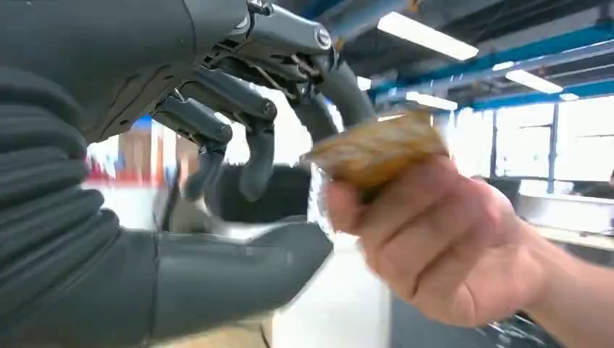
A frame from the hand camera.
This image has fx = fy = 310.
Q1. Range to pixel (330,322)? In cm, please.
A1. 45.6

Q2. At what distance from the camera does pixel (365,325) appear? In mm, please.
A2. 483

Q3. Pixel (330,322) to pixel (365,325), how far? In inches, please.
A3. 2.5

